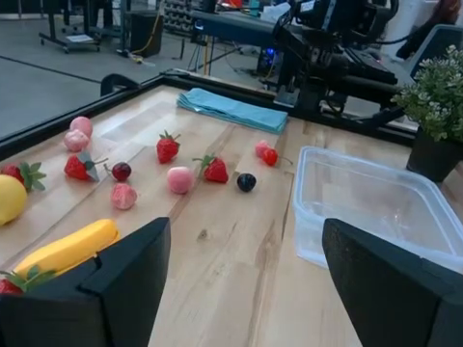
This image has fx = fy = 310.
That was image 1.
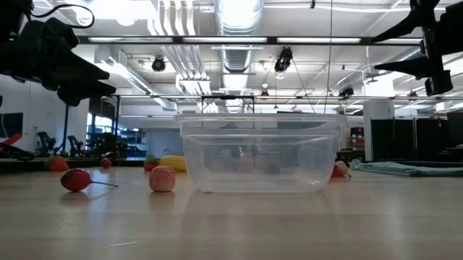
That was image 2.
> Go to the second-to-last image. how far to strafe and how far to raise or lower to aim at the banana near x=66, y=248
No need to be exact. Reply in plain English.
Move 14 cm left and 9 cm down to align with the banana near x=66, y=248.
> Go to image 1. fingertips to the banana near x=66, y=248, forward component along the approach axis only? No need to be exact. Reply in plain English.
12 cm.
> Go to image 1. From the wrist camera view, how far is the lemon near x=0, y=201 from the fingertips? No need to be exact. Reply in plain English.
It measures 30 cm.
